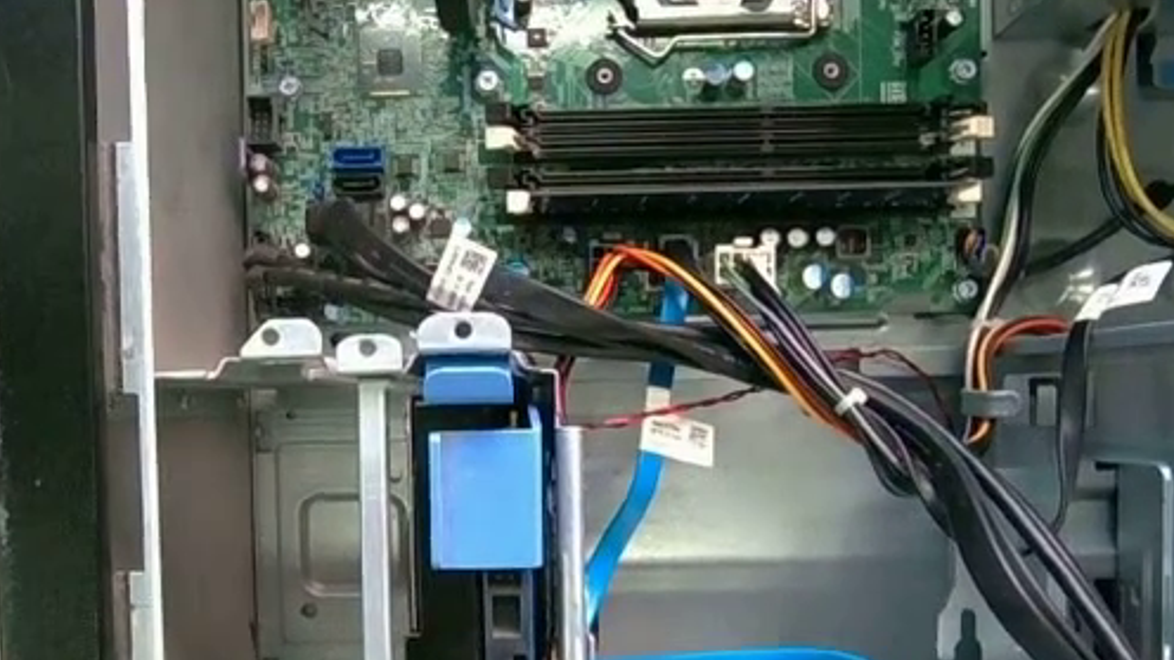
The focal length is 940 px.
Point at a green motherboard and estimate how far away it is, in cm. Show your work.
Position in the image: (358, 67)
Endpoints: (249, 83), (978, 83)
Size in pixels = 978 - 249 = 729 px
Real size ~ 24.1 cm
Depth = focal length * real size / size in pixels = 940 * 24.1 / 729 = 31.1 cm
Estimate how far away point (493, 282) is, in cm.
24.5
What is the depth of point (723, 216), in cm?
30.5
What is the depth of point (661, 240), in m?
0.29
